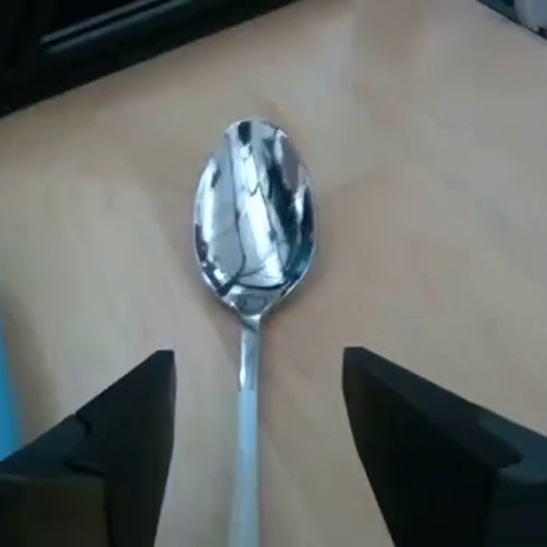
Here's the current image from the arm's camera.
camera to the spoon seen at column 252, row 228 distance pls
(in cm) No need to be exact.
That's 16 cm.
